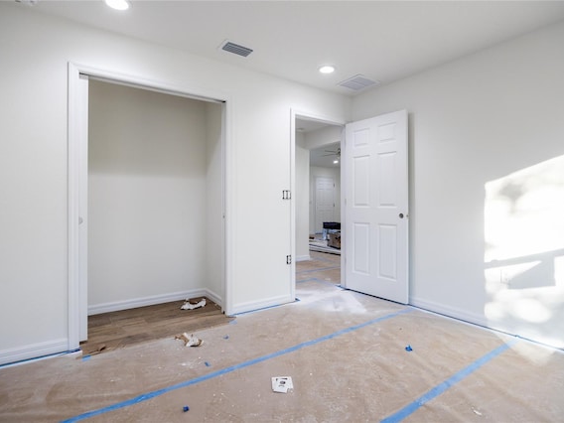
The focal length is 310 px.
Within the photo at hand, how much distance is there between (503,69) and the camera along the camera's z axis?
2750 millimetres

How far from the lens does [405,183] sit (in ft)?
11.3

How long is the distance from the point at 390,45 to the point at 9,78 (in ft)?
10.1

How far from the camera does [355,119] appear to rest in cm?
416

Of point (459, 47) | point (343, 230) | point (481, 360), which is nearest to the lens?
point (481, 360)

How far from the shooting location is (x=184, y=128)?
3.82 m

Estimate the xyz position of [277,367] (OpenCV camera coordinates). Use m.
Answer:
(-0.03, 1.09, 2.15)

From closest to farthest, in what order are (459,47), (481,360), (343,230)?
(481,360), (459,47), (343,230)

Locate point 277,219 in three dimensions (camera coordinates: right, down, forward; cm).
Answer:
(-5, 10, 353)

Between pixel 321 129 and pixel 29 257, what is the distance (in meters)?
4.85

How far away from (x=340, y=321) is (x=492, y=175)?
1.98 meters

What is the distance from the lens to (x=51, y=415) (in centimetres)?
167

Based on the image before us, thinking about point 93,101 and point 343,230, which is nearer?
point 93,101

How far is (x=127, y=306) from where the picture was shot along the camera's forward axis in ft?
11.2

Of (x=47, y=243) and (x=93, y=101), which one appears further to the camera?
(x=93, y=101)

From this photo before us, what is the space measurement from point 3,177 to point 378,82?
12.2 ft

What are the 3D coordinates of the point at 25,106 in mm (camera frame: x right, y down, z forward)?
(-1897, -774, 2300)

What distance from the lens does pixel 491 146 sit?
9.33 ft

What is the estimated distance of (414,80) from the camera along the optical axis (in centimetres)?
347

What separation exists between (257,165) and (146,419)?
2418 mm

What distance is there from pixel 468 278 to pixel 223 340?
238 cm

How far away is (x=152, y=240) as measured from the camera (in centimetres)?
361
